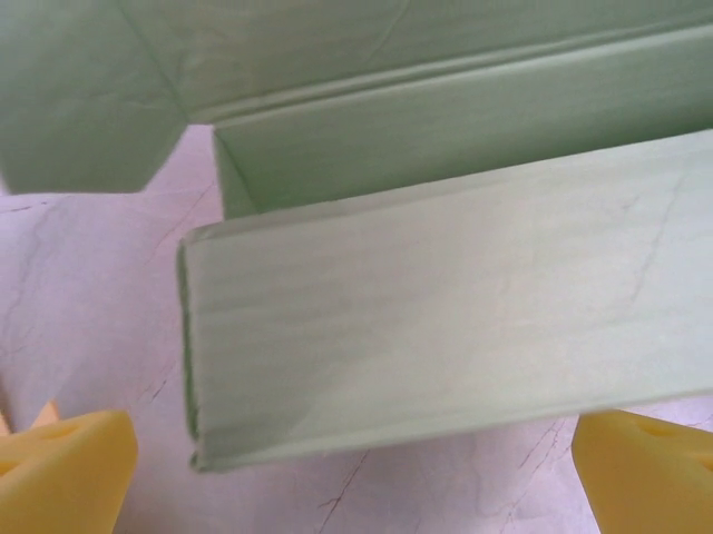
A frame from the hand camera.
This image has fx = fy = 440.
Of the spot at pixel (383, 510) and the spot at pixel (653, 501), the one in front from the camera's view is the spot at pixel (653, 501).
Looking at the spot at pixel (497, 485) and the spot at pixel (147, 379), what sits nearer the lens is the spot at pixel (497, 485).
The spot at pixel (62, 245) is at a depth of 196 mm.
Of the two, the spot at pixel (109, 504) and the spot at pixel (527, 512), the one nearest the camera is the spot at pixel (109, 504).
